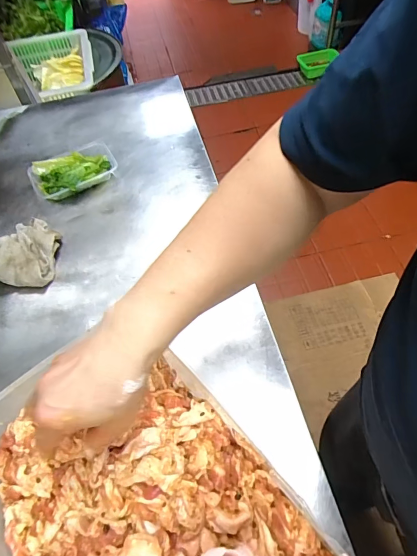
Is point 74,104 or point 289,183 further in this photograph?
point 74,104

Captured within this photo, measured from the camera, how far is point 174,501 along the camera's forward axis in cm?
37.3

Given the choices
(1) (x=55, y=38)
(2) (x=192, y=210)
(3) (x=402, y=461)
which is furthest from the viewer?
(1) (x=55, y=38)

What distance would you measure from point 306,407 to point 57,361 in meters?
1.064

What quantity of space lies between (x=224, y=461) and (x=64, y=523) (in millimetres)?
175

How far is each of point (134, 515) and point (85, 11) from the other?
2.082 metres

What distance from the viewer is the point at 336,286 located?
1.487 meters

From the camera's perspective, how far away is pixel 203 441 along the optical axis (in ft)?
1.320

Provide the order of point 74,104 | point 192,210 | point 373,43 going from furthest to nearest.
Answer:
point 74,104 → point 192,210 → point 373,43

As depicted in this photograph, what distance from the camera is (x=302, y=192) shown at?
0.309 meters

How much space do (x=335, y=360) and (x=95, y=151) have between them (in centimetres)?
101.0

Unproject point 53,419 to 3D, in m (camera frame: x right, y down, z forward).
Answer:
(-0.124, 0.113, 0.303)

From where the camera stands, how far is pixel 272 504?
14.21 inches

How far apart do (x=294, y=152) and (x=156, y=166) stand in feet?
1.613

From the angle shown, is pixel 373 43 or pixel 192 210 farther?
pixel 192 210

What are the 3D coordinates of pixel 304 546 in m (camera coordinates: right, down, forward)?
(0.086, 0.240, 0.338)

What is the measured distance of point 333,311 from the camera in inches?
55.90

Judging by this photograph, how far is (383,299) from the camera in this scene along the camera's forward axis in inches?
55.50

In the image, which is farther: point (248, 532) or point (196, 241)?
point (248, 532)

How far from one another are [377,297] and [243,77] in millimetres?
1716

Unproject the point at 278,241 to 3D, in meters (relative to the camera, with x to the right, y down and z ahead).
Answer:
(0.059, -0.031, 0.320)

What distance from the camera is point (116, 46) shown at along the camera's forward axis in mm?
1598

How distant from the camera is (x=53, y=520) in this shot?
386 millimetres
